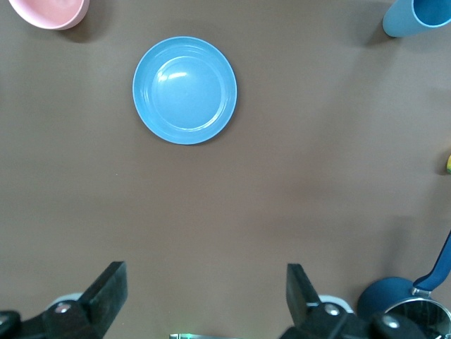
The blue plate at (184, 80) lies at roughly 0.532 meters from the camera.
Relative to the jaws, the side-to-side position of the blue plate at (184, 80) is 0.070 meters left.
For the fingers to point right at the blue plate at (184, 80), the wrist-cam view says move up.
